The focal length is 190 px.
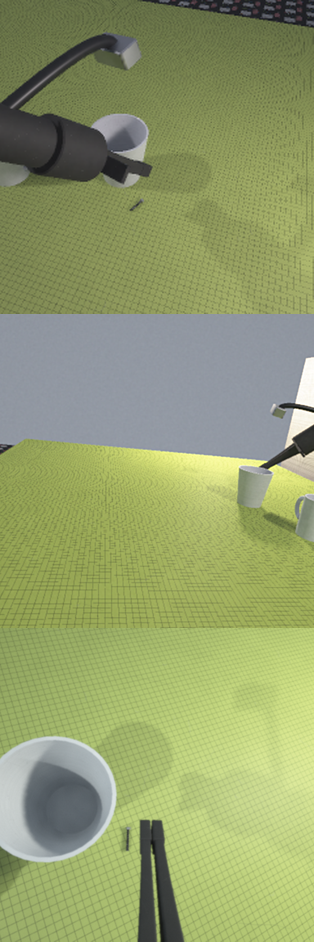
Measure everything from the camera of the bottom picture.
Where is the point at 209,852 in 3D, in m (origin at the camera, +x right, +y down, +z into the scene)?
(0.066, 0.087, 0.257)

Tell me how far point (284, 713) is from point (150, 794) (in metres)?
0.274

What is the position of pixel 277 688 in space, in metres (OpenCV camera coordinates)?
(0.206, -0.166, 0.358)

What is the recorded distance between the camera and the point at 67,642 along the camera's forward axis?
0.270 metres

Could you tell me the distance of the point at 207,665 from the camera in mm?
329

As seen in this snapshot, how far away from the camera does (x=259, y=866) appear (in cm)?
27.1

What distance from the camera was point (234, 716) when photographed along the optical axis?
318 millimetres

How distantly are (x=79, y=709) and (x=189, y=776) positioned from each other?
176mm

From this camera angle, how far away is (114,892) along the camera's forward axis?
21.5 cm

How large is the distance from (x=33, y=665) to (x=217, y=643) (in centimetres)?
30.0

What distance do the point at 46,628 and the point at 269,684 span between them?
1.209 feet

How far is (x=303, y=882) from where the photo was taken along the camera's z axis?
284mm

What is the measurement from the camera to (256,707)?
33.5 centimetres

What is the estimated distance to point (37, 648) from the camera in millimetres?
255

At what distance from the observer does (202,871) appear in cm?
24.9

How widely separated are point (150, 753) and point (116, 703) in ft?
0.289

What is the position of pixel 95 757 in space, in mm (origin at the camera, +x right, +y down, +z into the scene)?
(-50, -21, 149)
